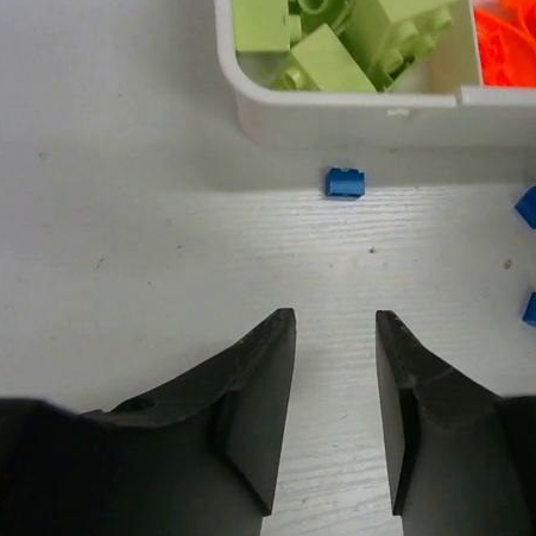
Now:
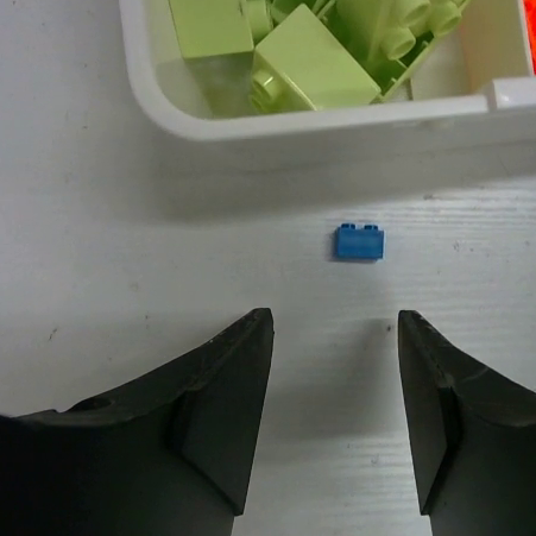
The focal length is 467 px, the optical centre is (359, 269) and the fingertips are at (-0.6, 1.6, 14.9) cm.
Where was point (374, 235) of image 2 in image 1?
[357, 178]
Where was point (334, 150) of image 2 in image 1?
[339, 129]
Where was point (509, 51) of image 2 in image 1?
[468, 73]
